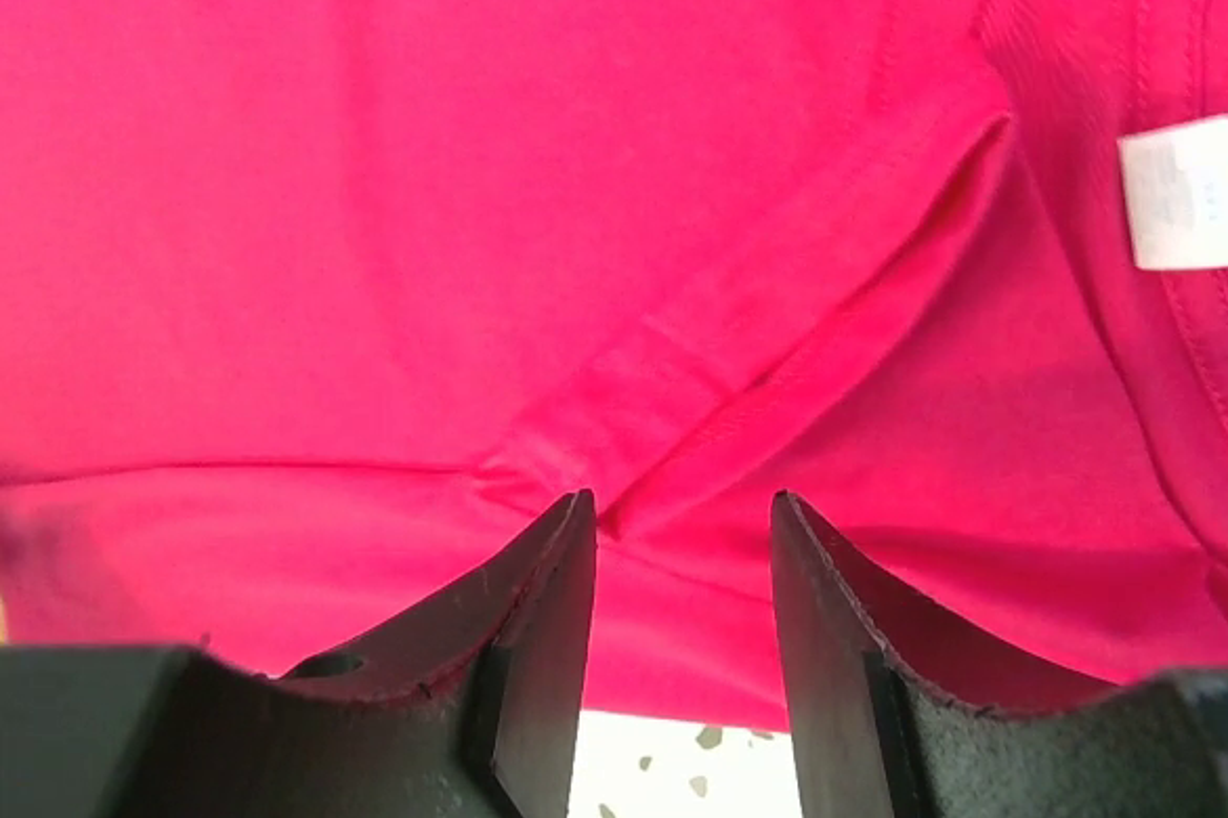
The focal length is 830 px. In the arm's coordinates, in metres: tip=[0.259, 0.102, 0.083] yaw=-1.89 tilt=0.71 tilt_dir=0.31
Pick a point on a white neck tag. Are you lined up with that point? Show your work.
White neck tag: pixel (1197, 191)
Going straight down, the gripper lands at: (799, 415)
Error right in the image ≈ 0.075 m
Error up in the image ≈ 0.055 m
Image right, in the arm's axes = (cos(yaw), sin(yaw)) = (cos(-1.89), sin(-1.89)) = (-0.314, -0.949)
Image up, in the arm's axes = (-sin(yaw), cos(yaw)) = (0.949, -0.314)
Move = error right × image right + error up × image up = 0.075 × (-0.314, -0.949) + 0.055 × (0.949, -0.314) = (0.029, -0.088) m
New position = tip + move = (0.259, 0.102) + (0.029, -0.088) = (0.288, 0.014) m
Distance to move = √(0.029² + (-0.088)²) = 0.093 m
Lined up (within 0.02 m)? 0.093 ≥ 0.02, so no
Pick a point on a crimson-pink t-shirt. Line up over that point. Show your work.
Crimson-pink t-shirt: pixel (420, 149)
Going straight down, the gripper lands at: (799, 415)
Error right in the image ≈ -0.119 m
Error up in the image ≈ 0.062 m
Image right, in the arm's axes = (cos(yaw), sin(yaw)) = (cos(-1.89), sin(-1.89)) = (-0.314, -0.949)
Image up, in the arm's axes = (-sin(yaw), cos(yaw)) = (0.949, -0.314)
Move = error right × image right + error up × image up = -0.119 × (-0.314, -0.949) + 0.062 × (0.949, -0.314) = (0.096, 0.093) m
New position = tip + move = (0.259, 0.102) + (0.096, 0.093) = (0.355, 0.195) m
Distance to move = √(0.096² + 0.093²) = 0.134 m
Lined up before moving (within 0.02 m)? 0.134 ≥ 0.02, so no
